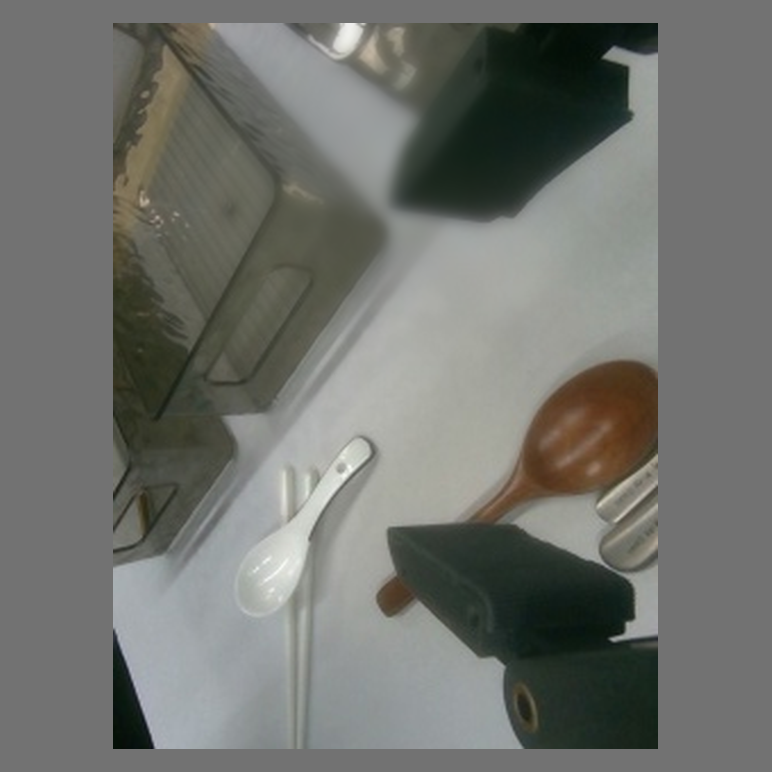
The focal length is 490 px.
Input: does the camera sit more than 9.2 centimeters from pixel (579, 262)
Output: Yes.
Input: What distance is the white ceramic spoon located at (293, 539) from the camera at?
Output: 29.7 centimeters, roughly.
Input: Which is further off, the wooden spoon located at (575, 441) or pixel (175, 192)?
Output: Pixel (175, 192) is further away.
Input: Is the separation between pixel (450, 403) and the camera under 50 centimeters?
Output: Yes.
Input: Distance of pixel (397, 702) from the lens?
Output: I'd estimate 26.3 centimeters.
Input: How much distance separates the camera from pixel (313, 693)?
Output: About 30.2 centimeters from the camera.
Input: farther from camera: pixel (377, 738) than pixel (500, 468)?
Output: Yes.
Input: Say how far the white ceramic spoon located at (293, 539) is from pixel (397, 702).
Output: Just about 10.9 centimeters.
